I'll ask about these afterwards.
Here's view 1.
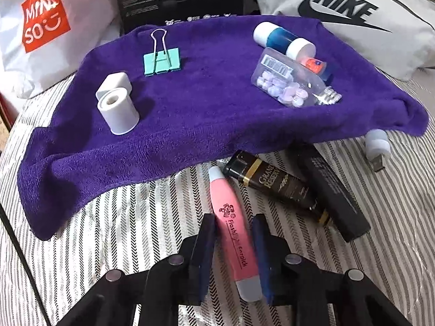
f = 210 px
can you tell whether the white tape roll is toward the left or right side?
left
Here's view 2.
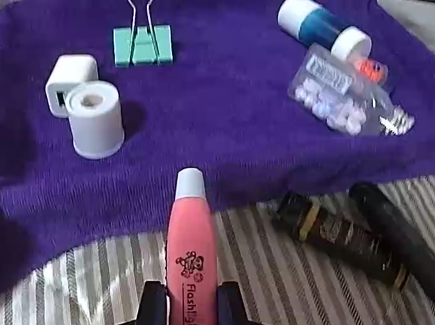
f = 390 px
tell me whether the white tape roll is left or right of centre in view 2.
left
